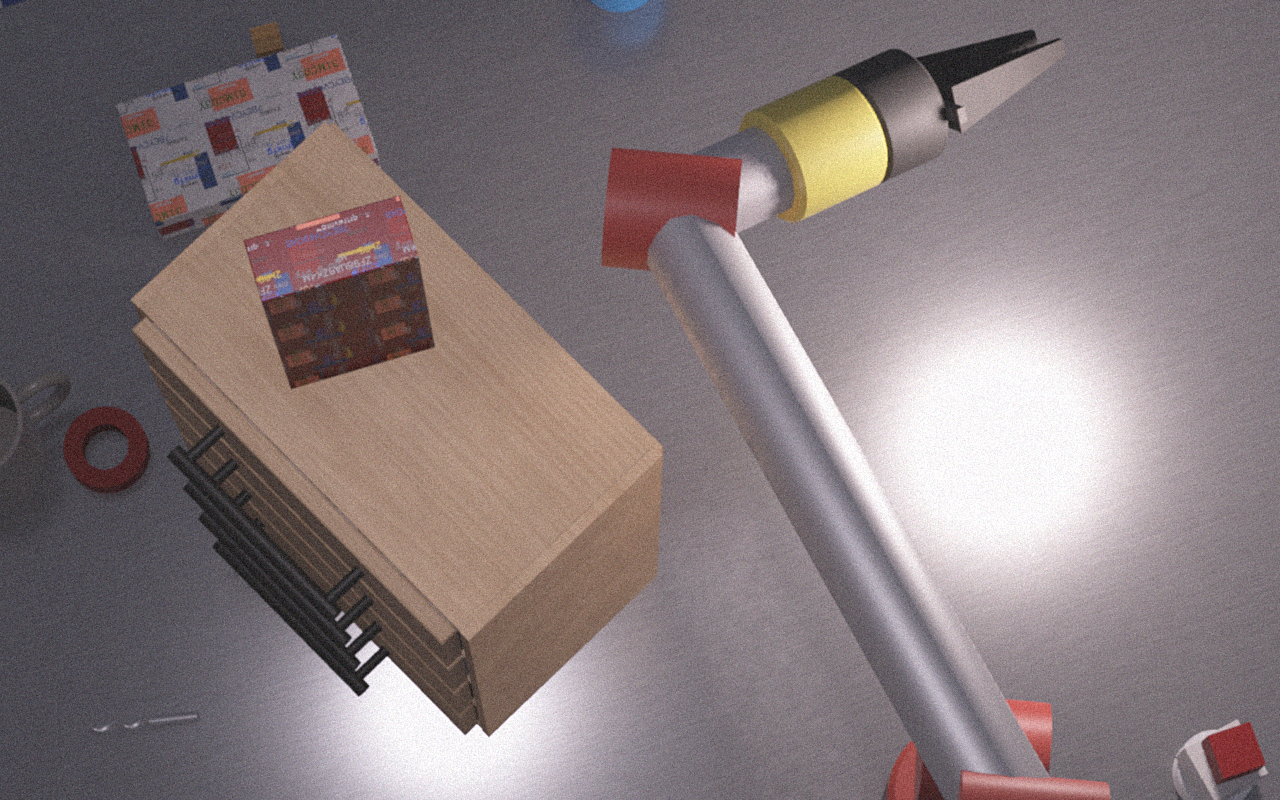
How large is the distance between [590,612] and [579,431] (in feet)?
0.873

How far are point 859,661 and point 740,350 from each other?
0.465 metres

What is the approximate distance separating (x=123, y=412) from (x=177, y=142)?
0.192 metres

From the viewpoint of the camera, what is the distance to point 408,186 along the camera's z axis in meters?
2.634

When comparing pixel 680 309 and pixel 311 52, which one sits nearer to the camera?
pixel 680 309

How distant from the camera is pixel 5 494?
2.542m

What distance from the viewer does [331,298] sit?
2.080 metres

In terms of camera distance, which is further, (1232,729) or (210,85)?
(210,85)

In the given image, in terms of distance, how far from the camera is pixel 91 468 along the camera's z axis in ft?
8.408

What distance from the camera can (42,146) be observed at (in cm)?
264.0

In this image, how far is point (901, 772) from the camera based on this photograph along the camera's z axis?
2.498m

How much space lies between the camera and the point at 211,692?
254.4cm

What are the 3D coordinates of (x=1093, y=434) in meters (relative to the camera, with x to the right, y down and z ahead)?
(0.314, 0.024, 2.592)

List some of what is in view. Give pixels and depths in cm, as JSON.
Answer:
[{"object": "box", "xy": [237, 129], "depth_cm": 260.2}]

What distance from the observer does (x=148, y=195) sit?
2.589 m

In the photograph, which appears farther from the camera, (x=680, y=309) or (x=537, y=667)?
(x=537, y=667)

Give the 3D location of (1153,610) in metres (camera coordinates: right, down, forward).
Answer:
(0.351, 0.144, 2.561)

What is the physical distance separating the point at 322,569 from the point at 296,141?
33.4 centimetres
